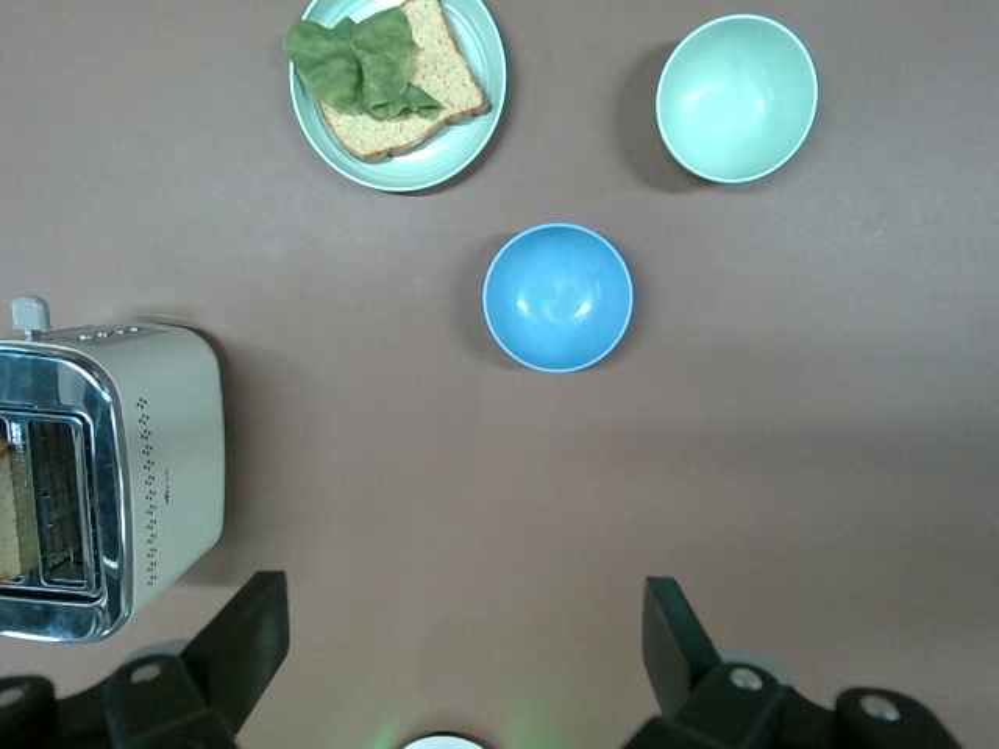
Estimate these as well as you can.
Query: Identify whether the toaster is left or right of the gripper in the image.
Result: left
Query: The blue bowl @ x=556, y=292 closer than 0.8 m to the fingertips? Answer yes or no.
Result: yes
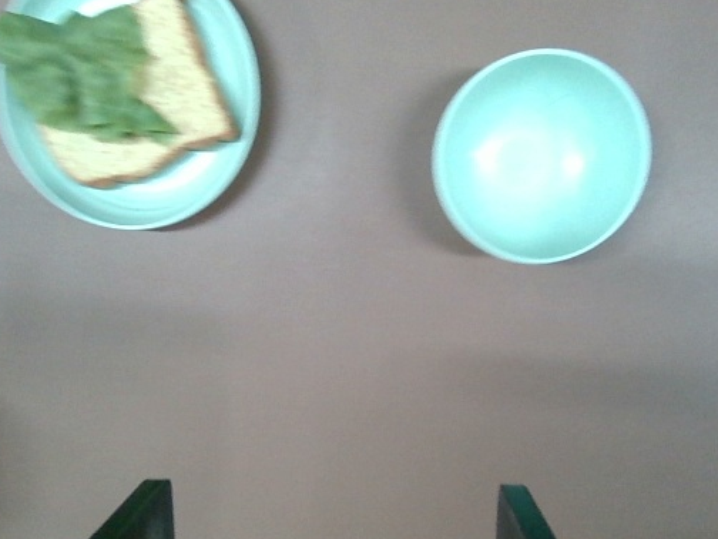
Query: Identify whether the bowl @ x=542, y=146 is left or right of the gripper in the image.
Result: right
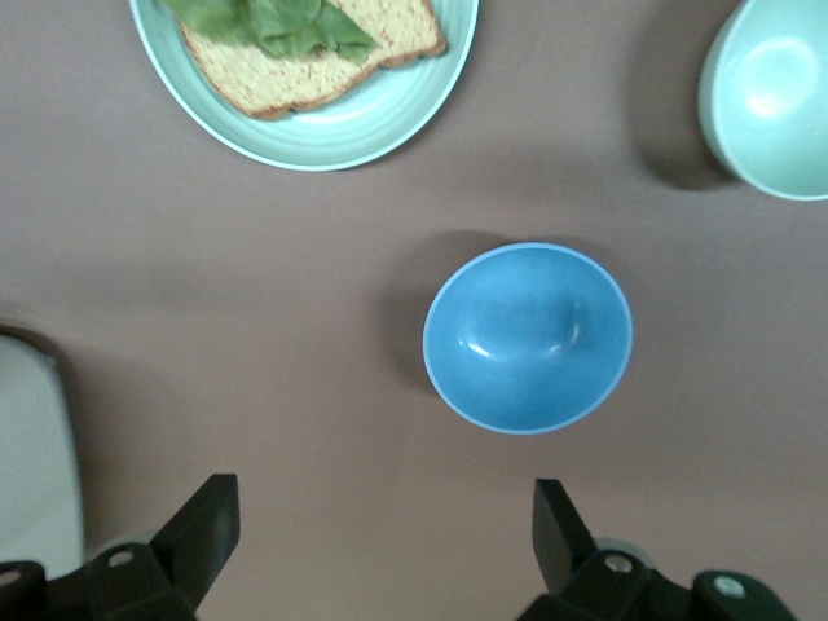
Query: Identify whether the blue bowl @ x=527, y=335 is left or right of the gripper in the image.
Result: right
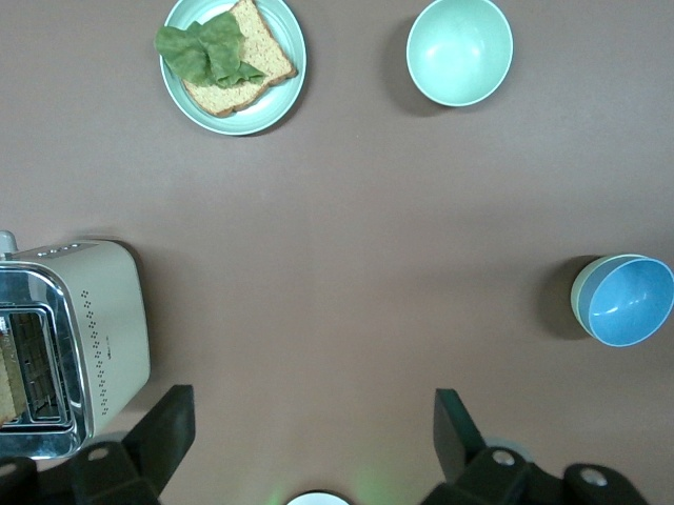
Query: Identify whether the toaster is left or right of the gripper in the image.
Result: left
